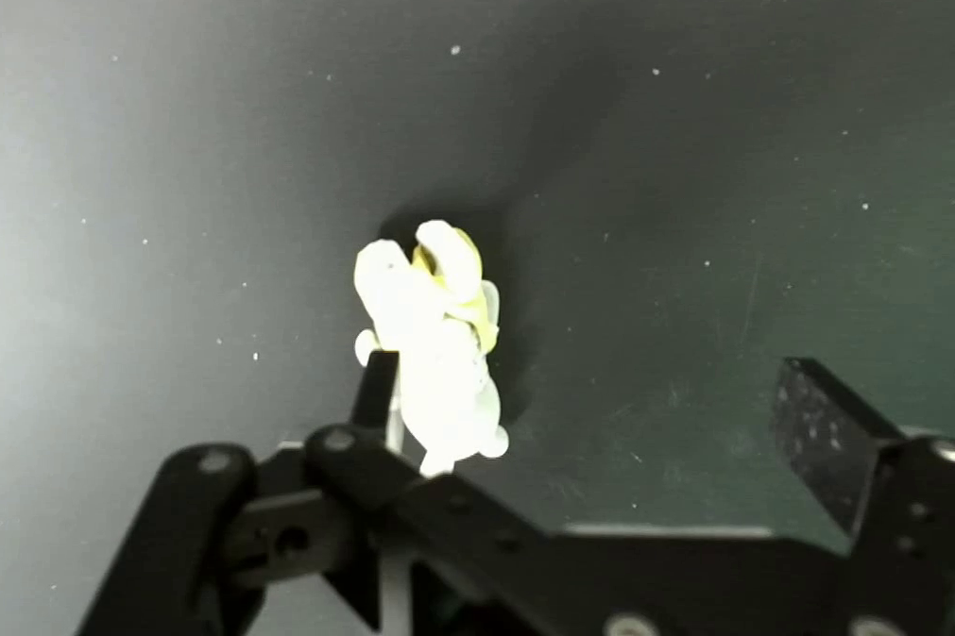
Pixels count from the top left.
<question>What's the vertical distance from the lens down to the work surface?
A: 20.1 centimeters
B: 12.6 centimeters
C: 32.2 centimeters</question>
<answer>A</answer>
